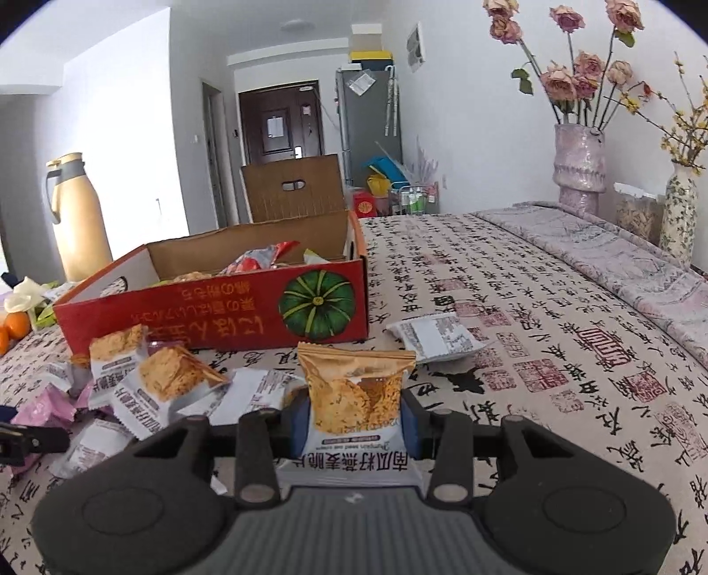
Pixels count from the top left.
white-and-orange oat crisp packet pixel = 354,389
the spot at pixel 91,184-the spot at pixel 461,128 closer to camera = The spot at pixel 91,184.
